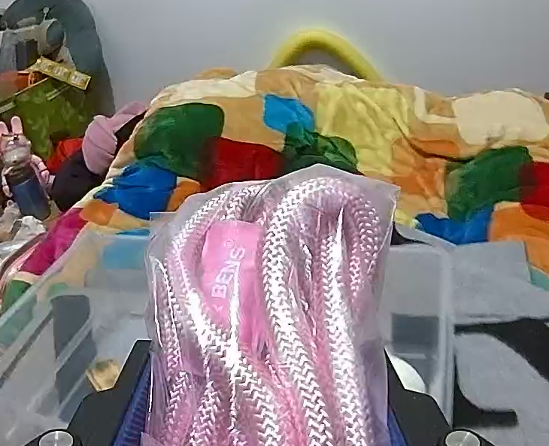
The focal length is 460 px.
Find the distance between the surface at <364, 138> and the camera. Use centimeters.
80.8 centimeters

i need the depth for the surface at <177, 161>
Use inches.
29.2 inches

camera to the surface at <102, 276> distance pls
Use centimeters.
33.7 centimeters

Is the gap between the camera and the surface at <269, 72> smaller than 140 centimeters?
yes

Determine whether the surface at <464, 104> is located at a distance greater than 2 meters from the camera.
no

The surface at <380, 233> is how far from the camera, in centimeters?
10.9 centimeters

